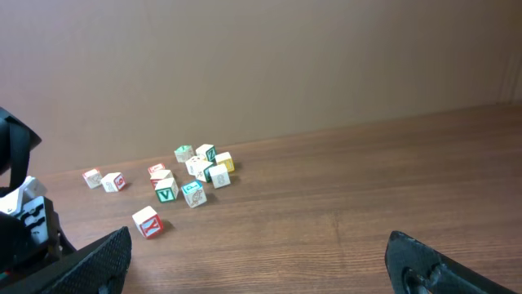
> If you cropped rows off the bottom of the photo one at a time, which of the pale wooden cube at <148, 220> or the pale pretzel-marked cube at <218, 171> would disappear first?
the pale wooden cube
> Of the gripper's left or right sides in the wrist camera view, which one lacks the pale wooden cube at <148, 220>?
right
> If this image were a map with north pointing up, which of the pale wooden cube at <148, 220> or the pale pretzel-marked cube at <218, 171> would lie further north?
the pale pretzel-marked cube
